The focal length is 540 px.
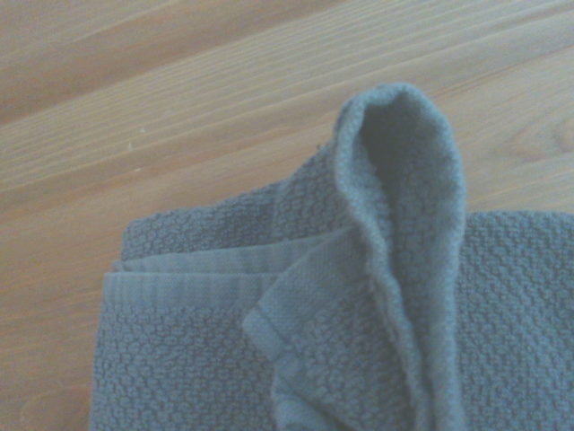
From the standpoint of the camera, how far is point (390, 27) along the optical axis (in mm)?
199

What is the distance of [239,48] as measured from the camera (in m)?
0.21

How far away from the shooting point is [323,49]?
0.20 meters

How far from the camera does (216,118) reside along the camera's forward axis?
20.9 cm

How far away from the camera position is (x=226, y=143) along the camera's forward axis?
0.675 feet

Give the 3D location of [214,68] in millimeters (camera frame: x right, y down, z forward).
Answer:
(-28, -58, 214)

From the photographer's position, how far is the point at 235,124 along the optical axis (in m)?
0.21

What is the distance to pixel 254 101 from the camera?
20.7 centimetres

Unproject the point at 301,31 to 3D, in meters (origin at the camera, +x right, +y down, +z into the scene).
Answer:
(0.006, -0.070, 0.208)

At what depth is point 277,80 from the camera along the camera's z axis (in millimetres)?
206

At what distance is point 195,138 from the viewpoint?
0.21 m
